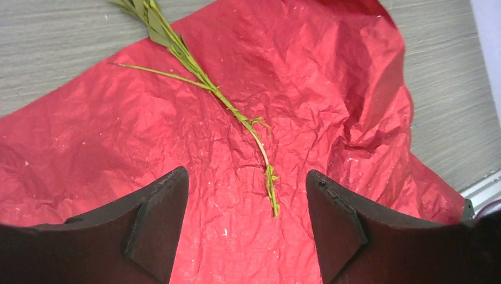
Tell me how much farther the gripper must advance to line up with the wrapping paper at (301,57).
Options: 24.5 cm | 14.1 cm
Answer:
24.5 cm
Please report the left/right offset of the wrapping paper from the gripper.
Options: 7.6 cm right | 7.6 cm left
Answer:
7.6 cm right
